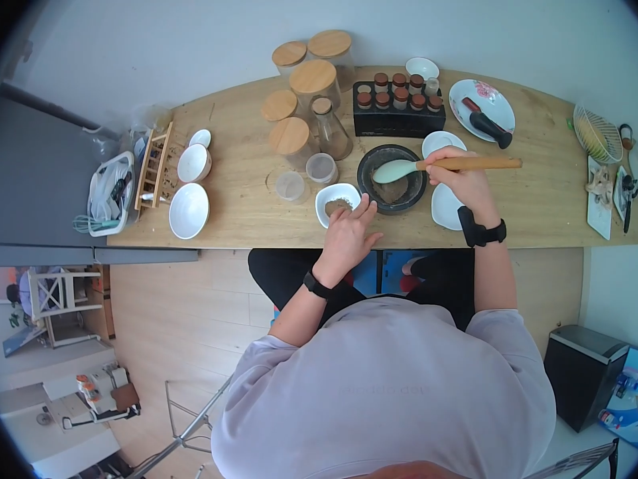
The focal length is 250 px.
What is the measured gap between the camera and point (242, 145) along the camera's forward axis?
637mm

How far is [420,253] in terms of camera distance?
41.26 inches

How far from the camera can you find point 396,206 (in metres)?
0.451

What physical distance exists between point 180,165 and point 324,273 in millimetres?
529

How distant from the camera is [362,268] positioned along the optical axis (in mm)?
1089

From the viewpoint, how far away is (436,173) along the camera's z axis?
322 mm

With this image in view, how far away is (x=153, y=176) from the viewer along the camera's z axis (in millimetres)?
691

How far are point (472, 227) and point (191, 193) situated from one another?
652 mm

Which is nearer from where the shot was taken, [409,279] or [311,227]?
[311,227]

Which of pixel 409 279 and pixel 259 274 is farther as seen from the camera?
pixel 409 279

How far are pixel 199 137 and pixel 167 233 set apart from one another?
1.038ft

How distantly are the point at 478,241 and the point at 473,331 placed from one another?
0.151 meters

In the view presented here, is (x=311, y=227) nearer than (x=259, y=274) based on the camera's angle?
Yes

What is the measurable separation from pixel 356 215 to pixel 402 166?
127mm

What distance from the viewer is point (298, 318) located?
40.5cm

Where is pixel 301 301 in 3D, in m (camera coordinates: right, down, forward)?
(-0.030, 0.105, 0.410)

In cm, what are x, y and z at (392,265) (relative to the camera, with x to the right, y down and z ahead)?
(33.7, 12.0, 109.1)

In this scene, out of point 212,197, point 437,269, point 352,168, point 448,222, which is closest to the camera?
point 448,222

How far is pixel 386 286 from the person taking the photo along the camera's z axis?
1.089 m

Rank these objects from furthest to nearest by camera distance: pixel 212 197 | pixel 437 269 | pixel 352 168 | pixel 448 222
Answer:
pixel 437 269 > pixel 212 197 > pixel 352 168 > pixel 448 222

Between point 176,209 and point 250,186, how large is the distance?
229 millimetres

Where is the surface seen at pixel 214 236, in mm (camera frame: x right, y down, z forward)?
(-292, -8, 640)

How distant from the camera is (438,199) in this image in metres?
0.490
